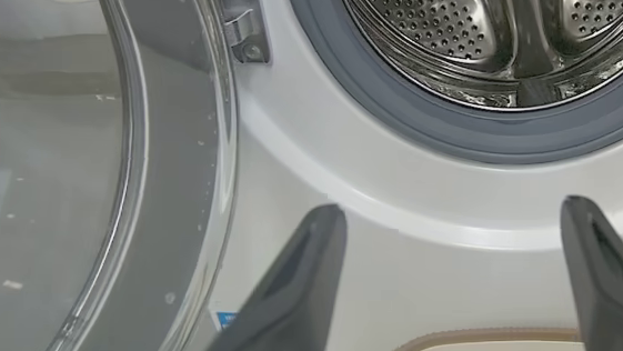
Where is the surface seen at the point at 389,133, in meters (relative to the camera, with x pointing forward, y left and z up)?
(0.431, -0.059, 0.031)

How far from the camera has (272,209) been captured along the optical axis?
473 mm

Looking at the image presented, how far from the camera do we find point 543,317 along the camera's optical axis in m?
0.48

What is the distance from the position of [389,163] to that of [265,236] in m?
0.12

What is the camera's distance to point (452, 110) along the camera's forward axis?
0.42 metres

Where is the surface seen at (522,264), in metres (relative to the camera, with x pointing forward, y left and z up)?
(0.454, -0.177, -0.080)

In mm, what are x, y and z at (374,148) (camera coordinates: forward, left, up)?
(441, -49, 20)

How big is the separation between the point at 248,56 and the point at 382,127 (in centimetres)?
11.0

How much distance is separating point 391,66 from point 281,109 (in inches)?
3.51

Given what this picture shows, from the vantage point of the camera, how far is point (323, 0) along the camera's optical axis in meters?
0.38

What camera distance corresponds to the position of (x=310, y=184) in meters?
0.45

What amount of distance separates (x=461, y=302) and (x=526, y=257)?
3.11 inches

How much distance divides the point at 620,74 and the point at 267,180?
0.29 meters

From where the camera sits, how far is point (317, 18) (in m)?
0.39

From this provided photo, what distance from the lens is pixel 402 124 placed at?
42.4cm

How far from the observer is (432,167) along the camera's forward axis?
440mm

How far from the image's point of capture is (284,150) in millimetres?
448
